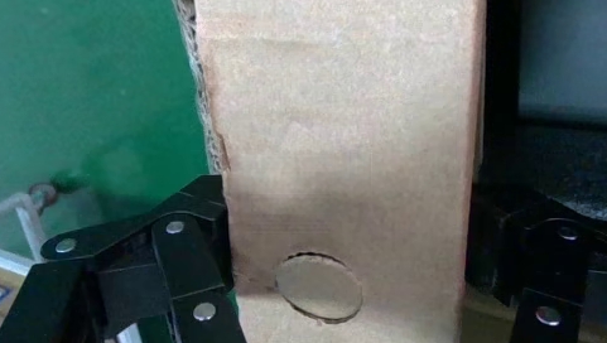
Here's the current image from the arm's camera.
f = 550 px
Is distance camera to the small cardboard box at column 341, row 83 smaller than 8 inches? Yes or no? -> yes
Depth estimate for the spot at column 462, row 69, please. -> 10.8 centimetres
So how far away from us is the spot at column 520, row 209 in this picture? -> 13.3 centimetres
